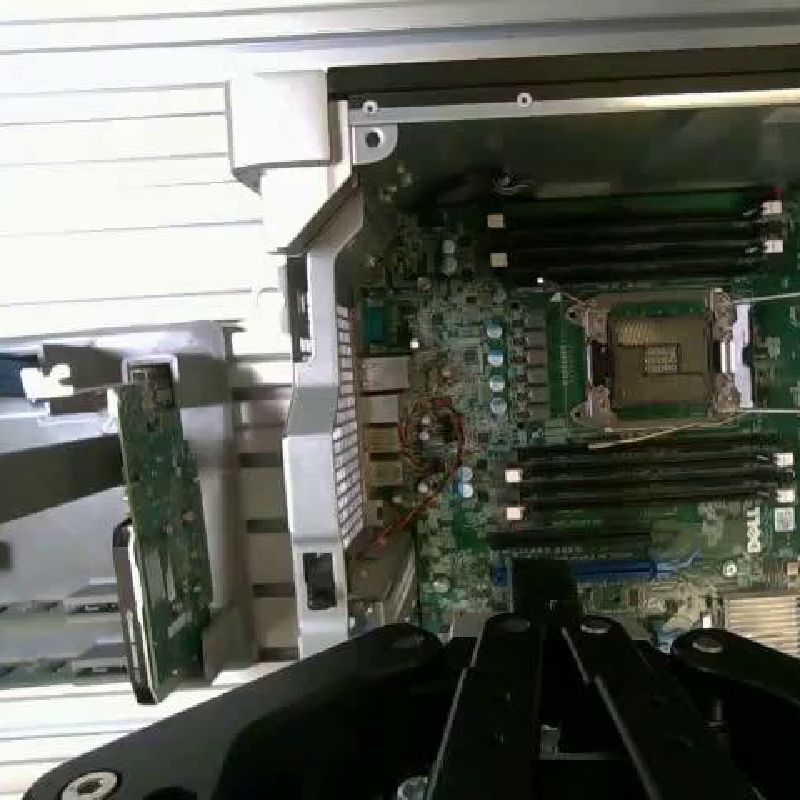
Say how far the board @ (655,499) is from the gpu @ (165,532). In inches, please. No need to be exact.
10 inches

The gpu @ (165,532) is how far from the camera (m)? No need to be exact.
0.33 meters

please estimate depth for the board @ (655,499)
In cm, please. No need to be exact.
37 centimeters

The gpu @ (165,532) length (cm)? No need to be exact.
16 centimeters

